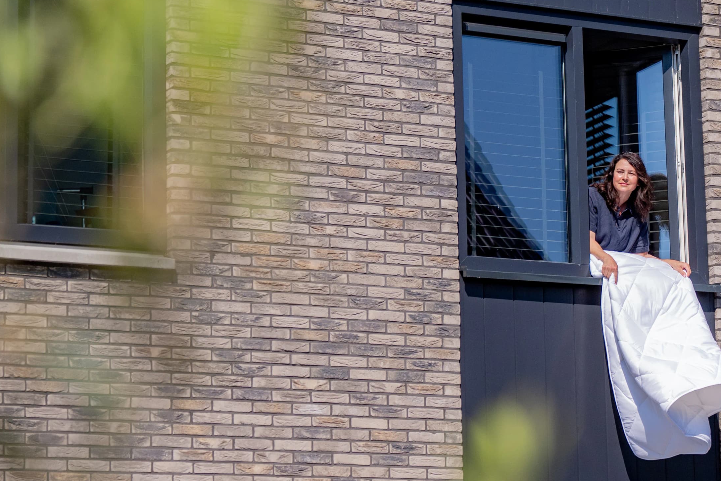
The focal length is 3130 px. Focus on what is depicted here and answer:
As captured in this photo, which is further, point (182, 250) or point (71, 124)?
point (182, 250)

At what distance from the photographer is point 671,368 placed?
1863 centimetres

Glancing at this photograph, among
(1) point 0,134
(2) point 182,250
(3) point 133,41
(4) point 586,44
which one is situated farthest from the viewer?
(4) point 586,44

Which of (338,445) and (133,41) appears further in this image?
(338,445)

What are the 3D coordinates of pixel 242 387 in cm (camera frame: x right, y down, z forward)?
(-64, 80, 1700)

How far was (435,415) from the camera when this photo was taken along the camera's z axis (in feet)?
58.9

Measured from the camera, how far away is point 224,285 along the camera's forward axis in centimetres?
1710

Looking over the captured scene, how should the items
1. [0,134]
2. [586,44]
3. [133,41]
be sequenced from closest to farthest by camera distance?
[133,41] → [0,134] → [586,44]

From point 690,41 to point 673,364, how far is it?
9.96 feet

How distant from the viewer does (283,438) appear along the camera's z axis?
17.1 meters

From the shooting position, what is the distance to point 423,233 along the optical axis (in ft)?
60.2

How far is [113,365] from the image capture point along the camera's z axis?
1599cm

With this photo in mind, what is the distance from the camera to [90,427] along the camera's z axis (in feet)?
53.2

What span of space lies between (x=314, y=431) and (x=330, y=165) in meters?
1.66

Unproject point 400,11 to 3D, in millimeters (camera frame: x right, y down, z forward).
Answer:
(242, -1375, 18816)

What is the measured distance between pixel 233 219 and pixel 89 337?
3.88 ft

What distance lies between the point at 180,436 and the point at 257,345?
0.85 meters

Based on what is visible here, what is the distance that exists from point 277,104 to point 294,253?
0.89m

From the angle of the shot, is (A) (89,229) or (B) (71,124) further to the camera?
(A) (89,229)

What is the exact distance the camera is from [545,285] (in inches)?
751

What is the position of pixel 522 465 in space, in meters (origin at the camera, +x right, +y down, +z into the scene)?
(0.93, 1.29, 18.01)

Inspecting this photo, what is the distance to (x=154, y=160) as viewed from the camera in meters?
17.2

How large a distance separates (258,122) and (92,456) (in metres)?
2.31
